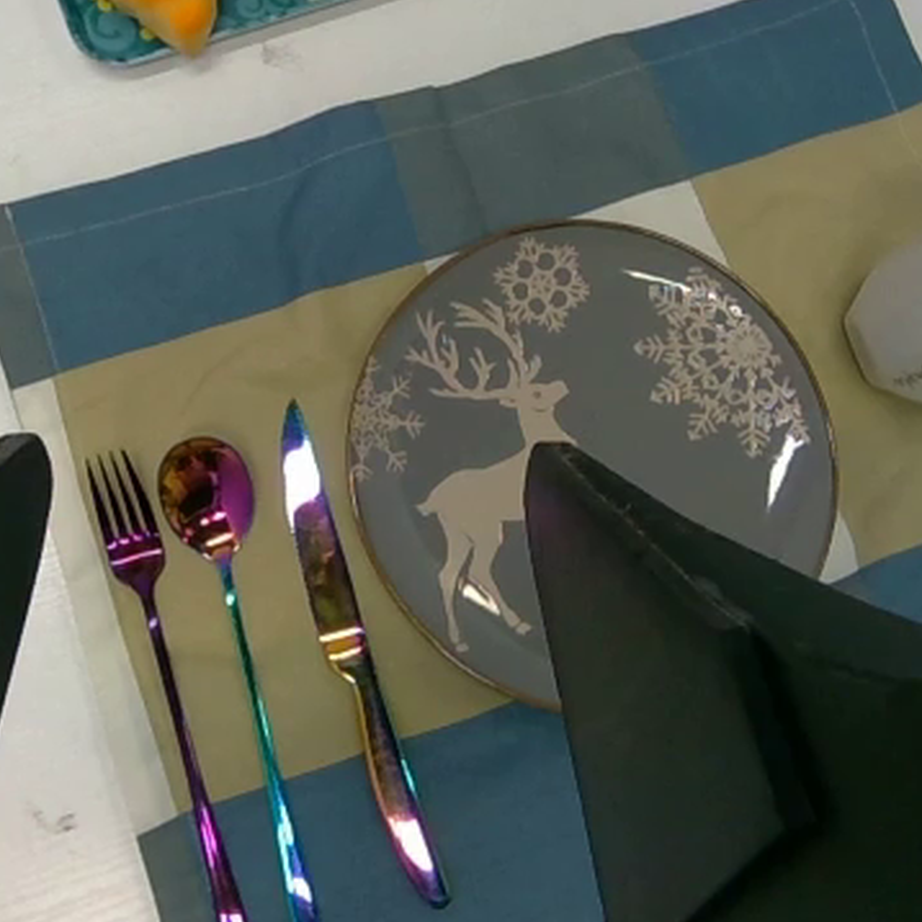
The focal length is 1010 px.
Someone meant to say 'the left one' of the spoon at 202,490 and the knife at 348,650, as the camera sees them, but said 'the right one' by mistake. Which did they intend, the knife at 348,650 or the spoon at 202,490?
the spoon
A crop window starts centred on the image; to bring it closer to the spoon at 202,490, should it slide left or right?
left
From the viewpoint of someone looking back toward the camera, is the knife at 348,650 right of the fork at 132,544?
no
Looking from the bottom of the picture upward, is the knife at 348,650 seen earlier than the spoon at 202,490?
yes
